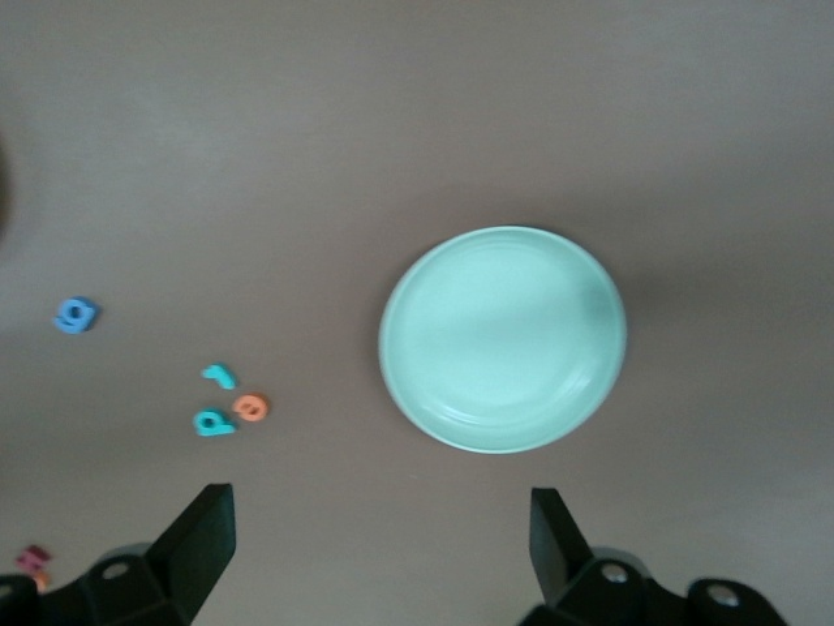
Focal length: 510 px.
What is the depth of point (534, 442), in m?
0.443
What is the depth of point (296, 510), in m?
0.492
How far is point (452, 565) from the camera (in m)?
0.514
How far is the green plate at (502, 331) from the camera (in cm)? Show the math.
Real span ~ 20.1 cm
Opposite edges: (379, 340), (624, 340)
Apparent span = 624 - 379 = 245 px
Distance from the camera = focal length * real span / apparent span = 510 * 20.1 / 245 = 41.8 cm
